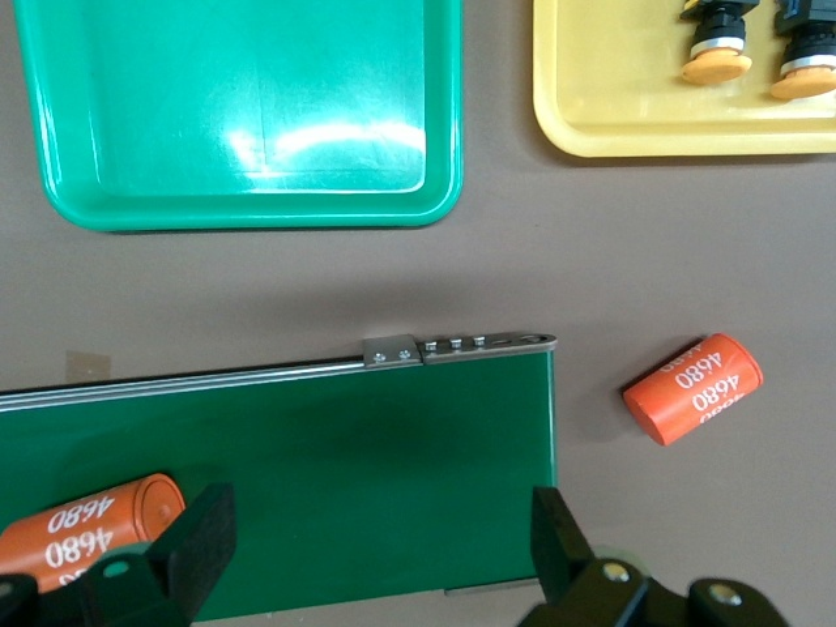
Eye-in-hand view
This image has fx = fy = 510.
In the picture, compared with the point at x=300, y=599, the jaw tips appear higher.
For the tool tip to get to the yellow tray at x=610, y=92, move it 14cm right, 19cm up and 19cm forward.
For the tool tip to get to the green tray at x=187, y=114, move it 14cm left, 17cm up and 18cm forward.
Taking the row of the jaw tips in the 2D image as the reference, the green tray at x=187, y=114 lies above it.
